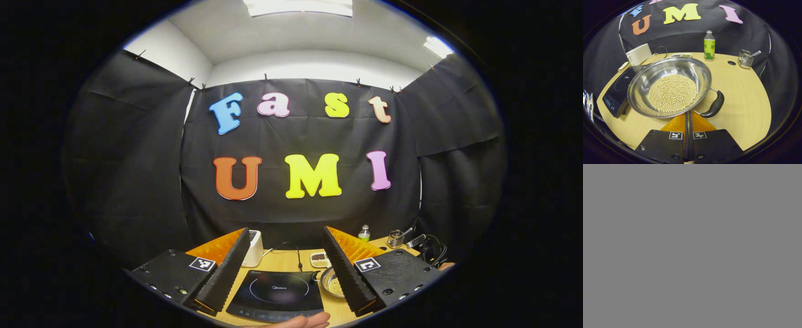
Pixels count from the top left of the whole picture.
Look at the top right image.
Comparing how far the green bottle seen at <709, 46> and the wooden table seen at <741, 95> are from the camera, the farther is the green bottle.
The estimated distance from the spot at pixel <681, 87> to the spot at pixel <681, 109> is 81 mm.
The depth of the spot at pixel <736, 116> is 161 mm.
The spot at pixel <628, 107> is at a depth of 190 mm.
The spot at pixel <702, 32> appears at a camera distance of 497 mm.
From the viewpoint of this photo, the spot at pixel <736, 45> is 506 mm away.
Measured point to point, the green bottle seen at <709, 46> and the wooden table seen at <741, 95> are 311 mm apart.
